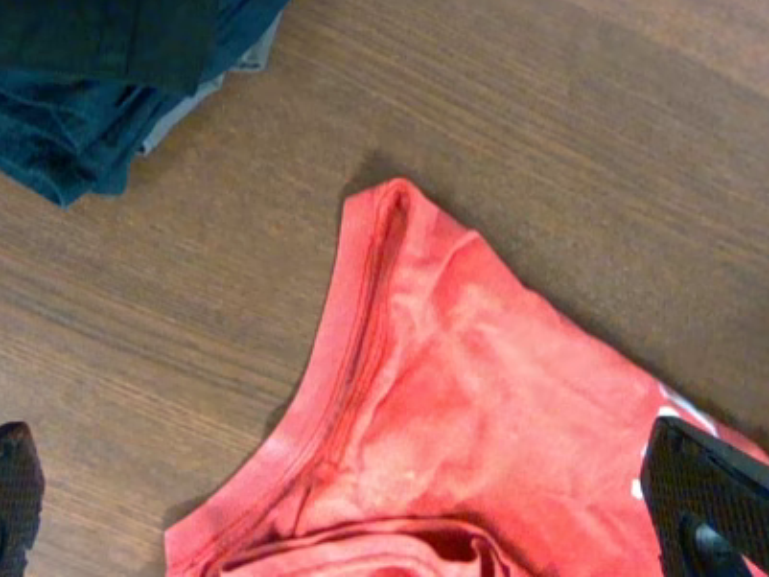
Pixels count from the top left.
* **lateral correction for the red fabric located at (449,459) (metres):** 0.050 to the right
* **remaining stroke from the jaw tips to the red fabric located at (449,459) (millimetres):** 151
